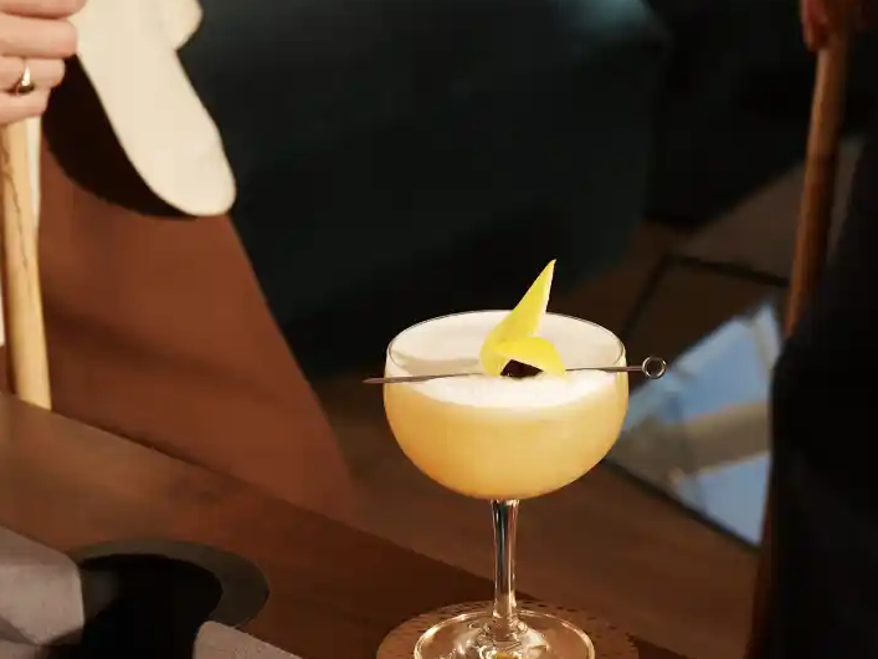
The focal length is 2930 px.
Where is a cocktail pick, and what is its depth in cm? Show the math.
Location: (643, 368)
Edge pixels: (364, 381), (667, 366)
Span in pixels = √((667 - 364)² + (381 - 366)²) = 303 px
Real span ≈ 11.8 cm
Depth = focal length · real span / span in pixels = 2930 · 11.8 / 303 = 114.1 cm
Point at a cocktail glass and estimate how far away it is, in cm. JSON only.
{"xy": [503, 474], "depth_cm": 109.5}
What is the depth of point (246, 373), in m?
1.602
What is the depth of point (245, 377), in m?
1.601
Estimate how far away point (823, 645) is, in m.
1.609
